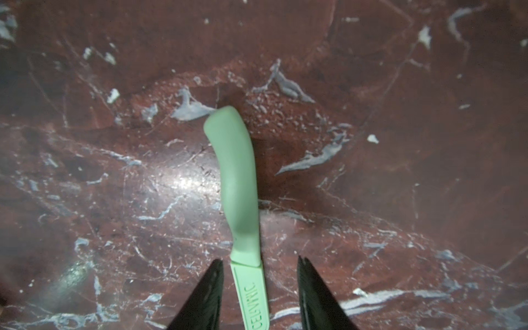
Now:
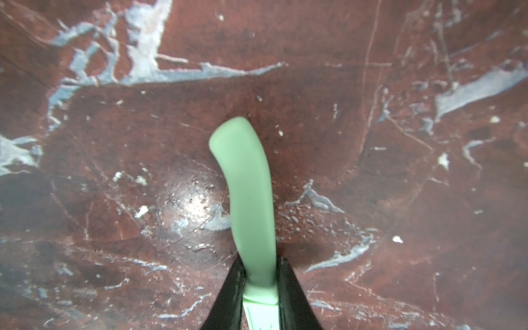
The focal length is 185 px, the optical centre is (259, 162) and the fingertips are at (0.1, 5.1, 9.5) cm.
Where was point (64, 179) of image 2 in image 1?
[39, 56]
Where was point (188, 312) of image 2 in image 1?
[164, 214]
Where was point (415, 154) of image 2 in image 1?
[392, 28]
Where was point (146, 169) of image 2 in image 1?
[114, 44]
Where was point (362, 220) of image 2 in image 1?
[333, 113]
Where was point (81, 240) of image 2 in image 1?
[61, 127]
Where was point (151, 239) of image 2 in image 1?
[124, 129]
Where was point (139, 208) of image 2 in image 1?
[110, 92]
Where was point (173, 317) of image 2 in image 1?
[151, 220]
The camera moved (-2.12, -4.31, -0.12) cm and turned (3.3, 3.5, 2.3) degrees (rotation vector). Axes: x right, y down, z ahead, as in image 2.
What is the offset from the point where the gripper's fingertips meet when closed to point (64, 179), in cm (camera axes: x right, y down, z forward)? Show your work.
In image 1: (39, 56)
Lens distortion: small
Corrected for the turn = (39, 56) rotated by (-3.3, -3.5, -2.3) degrees = (13, 71)
Shift in y = 71 - 179 = -108 px
Pixels from centre = 71 - 162 = -91 px
Depth = (focal length * move down - pixels from centre * move ahead) / shift = (185 * (-4.31) - (-91) * (-0.12)) / (-108) = (-797.35 - 10.92) / (-108) = -808.27 / (-108) = 7.5 cm
Right of the camera = (x - centre x) * depth / focal length = (64 - 259) * 7.5 / 185 = -7.9 cm
Down from the camera = (y - centre y) * depth / focal length = (179 - 162) * 7.5 / 185 = 0.7 cm
From the fingertips = (right, down, depth) - fingertips = (-7.9, 0.7, 7.5) - (0.1, 5.1, 9.5) = (-8.0, -4.4, -2.0) cm
If I closed now, would that point be between the fingertips? no
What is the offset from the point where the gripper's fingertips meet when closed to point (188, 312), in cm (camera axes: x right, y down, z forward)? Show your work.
In image 1: (164, 214)
Lens distortion: small, but non-square pixels can throw off triangulation
Estimated depth: about 10.8 cm
Right of the camera: about -4.2 cm
Down from the camera: about 8.2 cm
From the fingertips = (right, down, depth) - fingertips = (-4.2, 8.2, 10.8) - (0.1, 5.1, 9.5) = (-4.3, 3.1, 1.3) cm
If I closed now, would that point be between the fingertips? no
